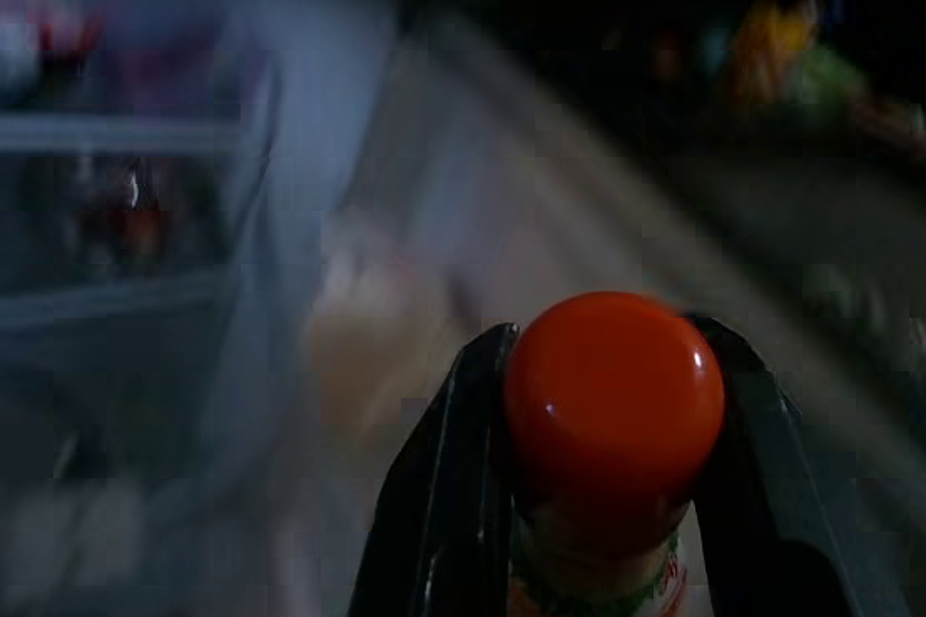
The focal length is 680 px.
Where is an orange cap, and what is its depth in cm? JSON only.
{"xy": [614, 387], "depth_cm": 7.5}
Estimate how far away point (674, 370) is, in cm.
7.7
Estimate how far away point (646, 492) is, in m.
0.07
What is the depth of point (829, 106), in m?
1.11
